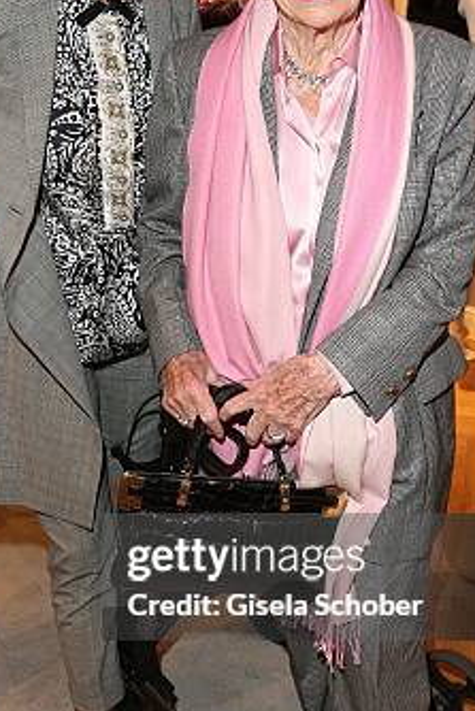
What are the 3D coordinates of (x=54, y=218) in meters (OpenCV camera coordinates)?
(-0.32, -0.24, 1.61)

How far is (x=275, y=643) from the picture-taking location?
2.57 m

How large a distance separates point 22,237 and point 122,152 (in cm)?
25

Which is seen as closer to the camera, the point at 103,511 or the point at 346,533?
the point at 346,533

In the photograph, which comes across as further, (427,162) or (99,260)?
(99,260)

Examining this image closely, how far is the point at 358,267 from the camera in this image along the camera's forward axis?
4.52 feet

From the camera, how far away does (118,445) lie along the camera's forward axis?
6.06 ft

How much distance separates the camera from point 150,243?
161cm

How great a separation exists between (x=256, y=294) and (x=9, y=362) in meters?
0.52

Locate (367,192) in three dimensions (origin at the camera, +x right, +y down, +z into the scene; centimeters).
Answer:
(19, -24, 134)

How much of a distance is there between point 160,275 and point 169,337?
0.12 metres

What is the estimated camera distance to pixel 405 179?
1.36 meters

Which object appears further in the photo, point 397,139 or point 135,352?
point 135,352

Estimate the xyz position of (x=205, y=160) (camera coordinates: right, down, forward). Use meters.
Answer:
(-0.05, -0.31, 1.46)

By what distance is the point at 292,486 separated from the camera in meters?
1.41

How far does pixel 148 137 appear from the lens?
5.18ft

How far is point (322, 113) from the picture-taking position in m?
1.42

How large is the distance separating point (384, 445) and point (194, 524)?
1.05 ft

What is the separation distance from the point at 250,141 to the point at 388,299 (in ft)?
1.05

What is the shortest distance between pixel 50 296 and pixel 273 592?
630mm

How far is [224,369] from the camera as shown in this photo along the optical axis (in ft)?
5.00
